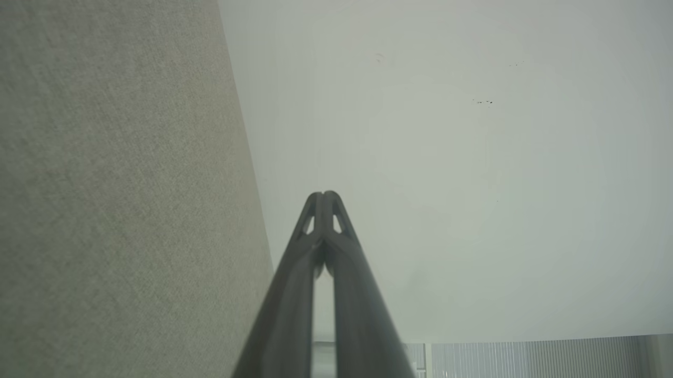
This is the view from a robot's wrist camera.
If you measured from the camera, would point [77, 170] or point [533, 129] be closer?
point [77, 170]

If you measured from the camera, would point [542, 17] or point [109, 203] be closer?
point [109, 203]

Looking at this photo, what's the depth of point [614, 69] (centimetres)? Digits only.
50.0

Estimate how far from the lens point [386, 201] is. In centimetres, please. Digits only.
69.7

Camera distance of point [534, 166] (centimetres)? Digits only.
61.3

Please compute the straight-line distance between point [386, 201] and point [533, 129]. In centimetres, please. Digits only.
38.2

